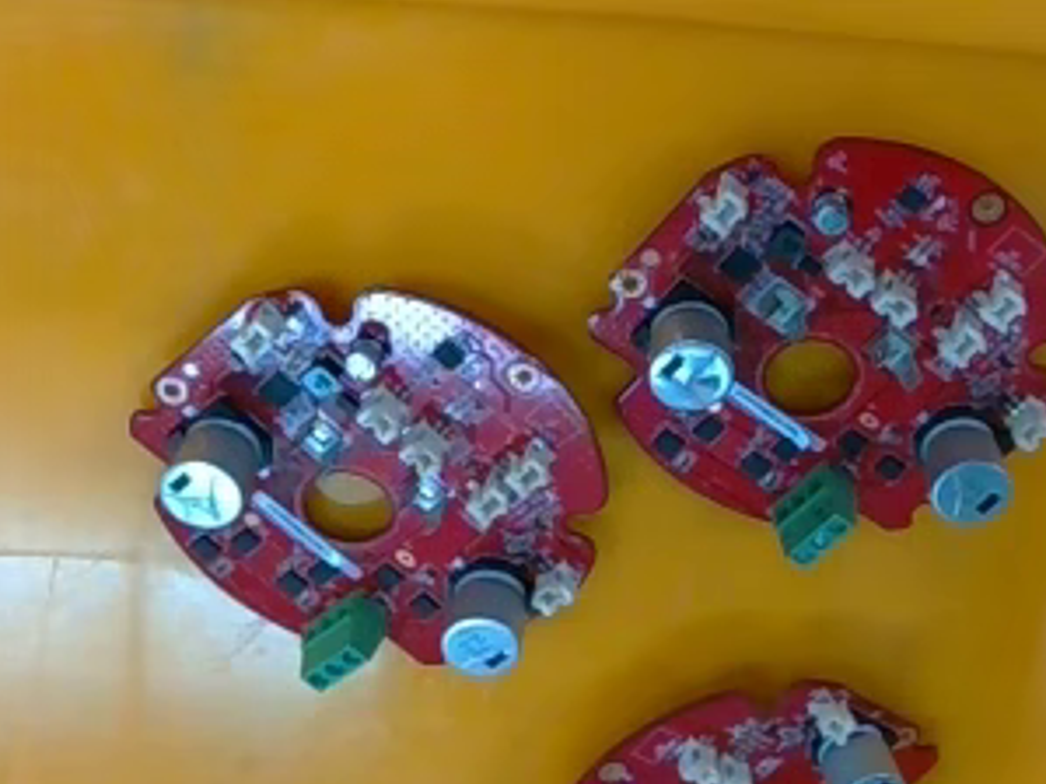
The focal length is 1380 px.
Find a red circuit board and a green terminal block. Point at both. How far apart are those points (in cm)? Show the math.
Red circuit board: at (432, 414), depth ≈ 26.9 cm
Green terminal block: at (344, 638), depth ≈ 28.5 cm
Offset in the image plane ≈ 5.3 cm
Depth offset = 28.5 − 26.9 = 1.6 cm
Distance = √(offset in the image plane² + depth offset²) = √(5.3² + 1.6²) = 5.5 cm
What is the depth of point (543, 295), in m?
0.27
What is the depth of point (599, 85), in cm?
25.8
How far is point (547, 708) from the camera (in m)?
0.32
